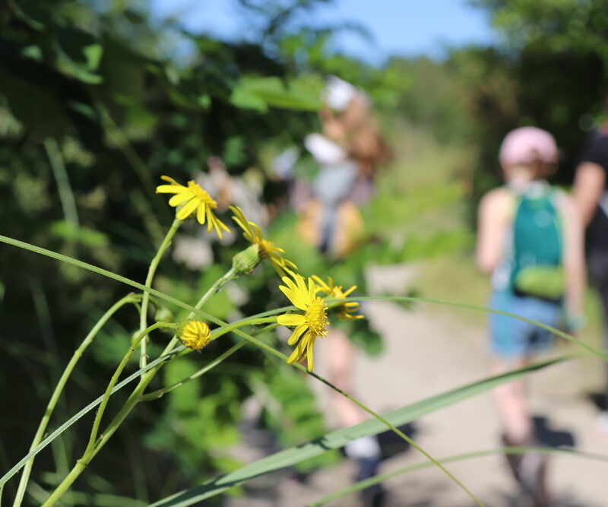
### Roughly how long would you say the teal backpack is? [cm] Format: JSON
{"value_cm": 40}

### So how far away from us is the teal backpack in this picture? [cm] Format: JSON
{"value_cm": 376}

